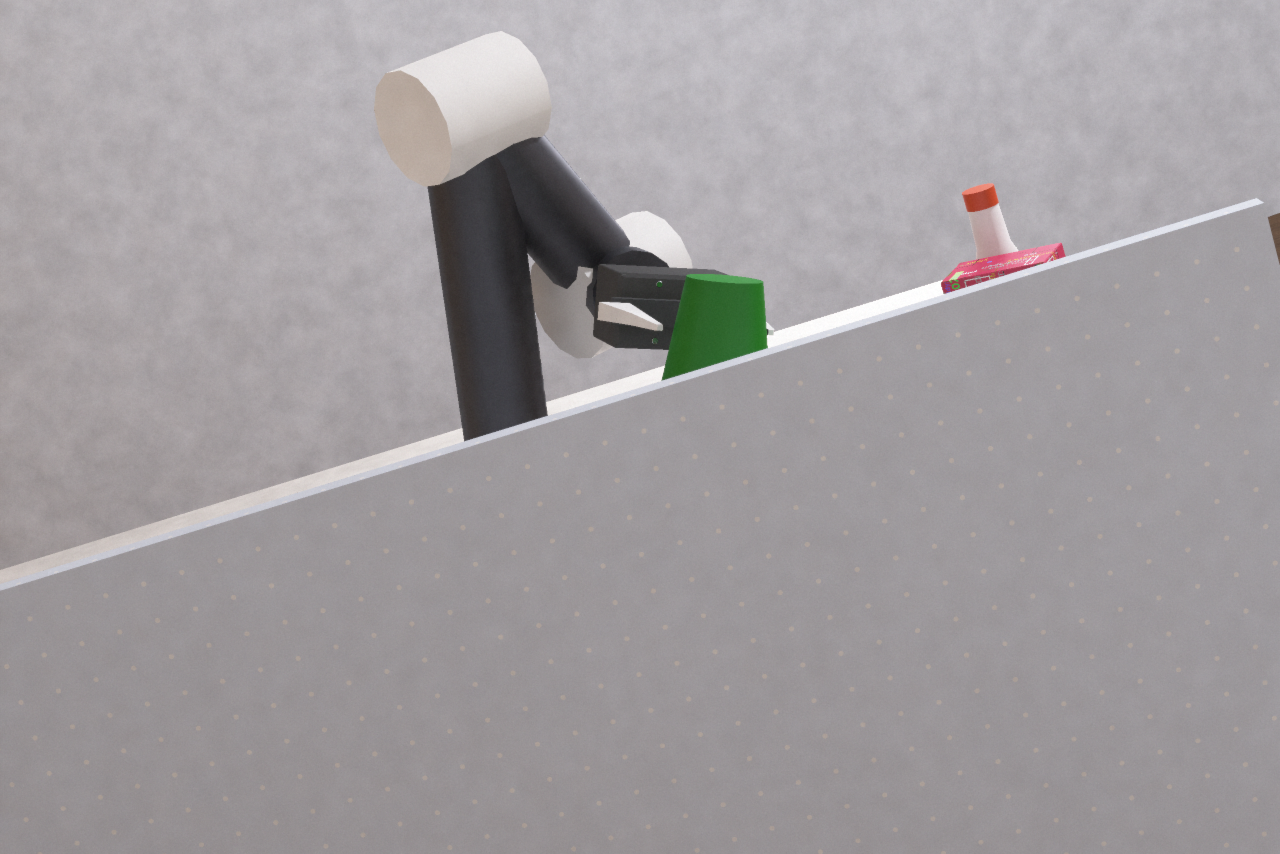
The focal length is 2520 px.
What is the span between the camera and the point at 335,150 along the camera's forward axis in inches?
200.70

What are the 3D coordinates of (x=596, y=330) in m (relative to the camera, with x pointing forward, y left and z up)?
(1.983, 0.034, 0.076)

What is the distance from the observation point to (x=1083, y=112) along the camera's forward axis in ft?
17.414

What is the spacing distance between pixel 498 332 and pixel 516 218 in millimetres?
95

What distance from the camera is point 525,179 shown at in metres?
1.995

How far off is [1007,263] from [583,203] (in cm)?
42.2

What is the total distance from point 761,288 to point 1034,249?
1.647 ft

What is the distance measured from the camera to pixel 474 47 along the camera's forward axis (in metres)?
1.968

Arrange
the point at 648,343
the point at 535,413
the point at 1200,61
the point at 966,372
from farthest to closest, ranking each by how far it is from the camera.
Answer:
the point at 1200,61, the point at 535,413, the point at 648,343, the point at 966,372

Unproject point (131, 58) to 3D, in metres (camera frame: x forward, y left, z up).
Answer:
(5.002, 1.010, 0.732)

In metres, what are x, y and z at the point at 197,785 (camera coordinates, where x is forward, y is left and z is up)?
(1.813, 0.318, -0.258)

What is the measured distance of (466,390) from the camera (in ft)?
6.799

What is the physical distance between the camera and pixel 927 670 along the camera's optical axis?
180.0 cm

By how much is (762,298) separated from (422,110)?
1.028ft

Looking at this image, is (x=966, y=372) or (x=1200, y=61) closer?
(x=966, y=372)

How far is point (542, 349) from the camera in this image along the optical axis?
17.207 feet

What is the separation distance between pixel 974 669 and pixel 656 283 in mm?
387

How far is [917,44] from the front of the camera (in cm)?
522.6

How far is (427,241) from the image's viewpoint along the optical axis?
516.3cm

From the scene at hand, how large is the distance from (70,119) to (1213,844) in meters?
3.648

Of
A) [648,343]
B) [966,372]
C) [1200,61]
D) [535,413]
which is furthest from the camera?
[1200,61]

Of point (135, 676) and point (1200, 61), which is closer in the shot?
point (135, 676)

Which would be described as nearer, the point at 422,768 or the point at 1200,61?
the point at 422,768
